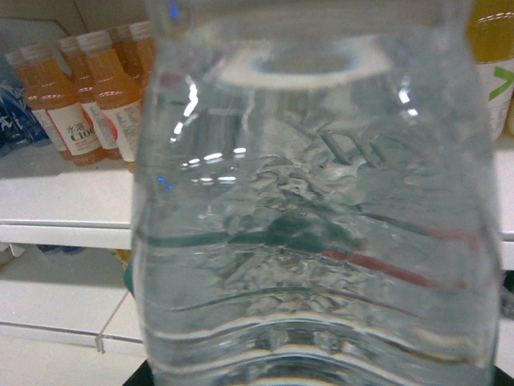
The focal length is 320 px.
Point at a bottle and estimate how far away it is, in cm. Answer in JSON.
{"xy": [116, 92], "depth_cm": 43.9}
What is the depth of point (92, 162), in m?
0.572
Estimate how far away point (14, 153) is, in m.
0.739
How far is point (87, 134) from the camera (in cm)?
55.0
